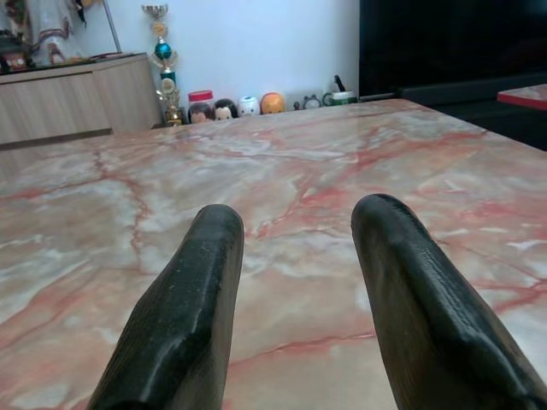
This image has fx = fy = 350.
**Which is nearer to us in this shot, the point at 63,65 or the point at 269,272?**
point at 269,272

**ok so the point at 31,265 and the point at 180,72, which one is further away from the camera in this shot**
point at 180,72

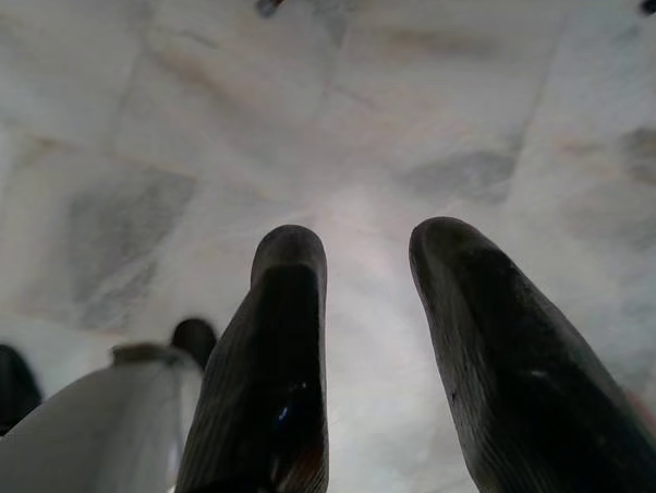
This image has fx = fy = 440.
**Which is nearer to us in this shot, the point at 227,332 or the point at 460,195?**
point at 227,332

